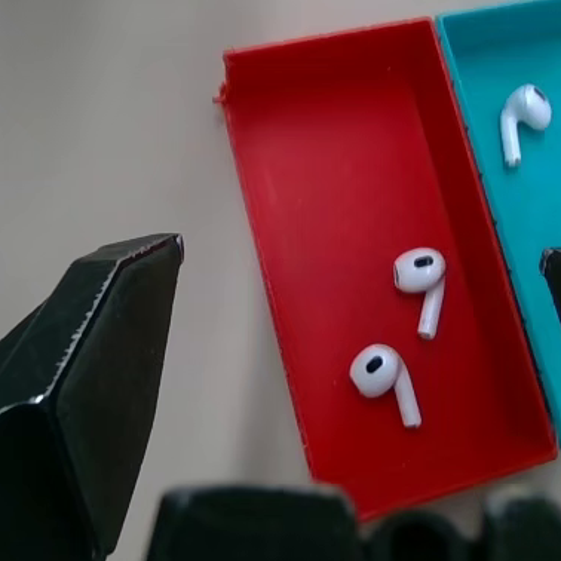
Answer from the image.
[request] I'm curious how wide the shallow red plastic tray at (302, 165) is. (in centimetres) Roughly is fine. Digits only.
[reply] 8
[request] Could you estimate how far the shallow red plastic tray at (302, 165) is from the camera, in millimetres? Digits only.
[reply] 211
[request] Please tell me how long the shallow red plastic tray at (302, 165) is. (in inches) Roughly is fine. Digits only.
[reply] 6
